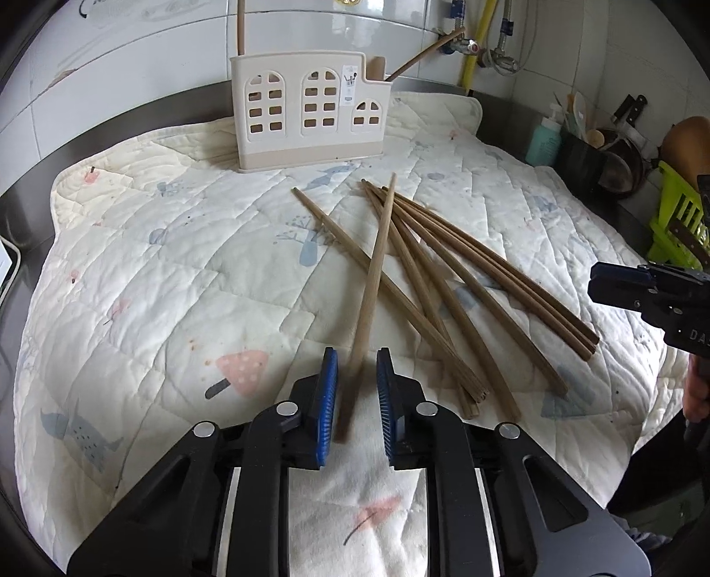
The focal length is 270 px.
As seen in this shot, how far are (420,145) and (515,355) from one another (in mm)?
371

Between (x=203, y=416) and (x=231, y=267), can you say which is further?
(x=231, y=267)

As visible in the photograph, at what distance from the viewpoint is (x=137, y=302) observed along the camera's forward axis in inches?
5.62

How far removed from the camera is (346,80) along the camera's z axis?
0.242 m

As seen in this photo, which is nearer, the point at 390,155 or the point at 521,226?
the point at 521,226

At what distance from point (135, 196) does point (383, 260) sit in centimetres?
31.4

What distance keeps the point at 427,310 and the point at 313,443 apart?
0.361 ft

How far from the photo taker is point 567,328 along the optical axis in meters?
0.152

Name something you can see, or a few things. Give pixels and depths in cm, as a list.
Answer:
- quilted mat (178, 275): 16.2 cm

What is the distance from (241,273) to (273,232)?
0.047m

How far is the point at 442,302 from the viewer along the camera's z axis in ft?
0.542

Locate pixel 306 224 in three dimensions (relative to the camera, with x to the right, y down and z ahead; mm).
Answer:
(-40, -50, 211)

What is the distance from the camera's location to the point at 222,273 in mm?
167

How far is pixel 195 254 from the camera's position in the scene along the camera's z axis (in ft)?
0.585

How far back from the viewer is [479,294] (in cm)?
16.6

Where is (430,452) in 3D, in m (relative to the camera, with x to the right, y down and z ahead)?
(0.020, 0.046, 0.064)

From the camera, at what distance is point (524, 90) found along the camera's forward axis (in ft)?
1.495

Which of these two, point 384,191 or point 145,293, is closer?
point 145,293
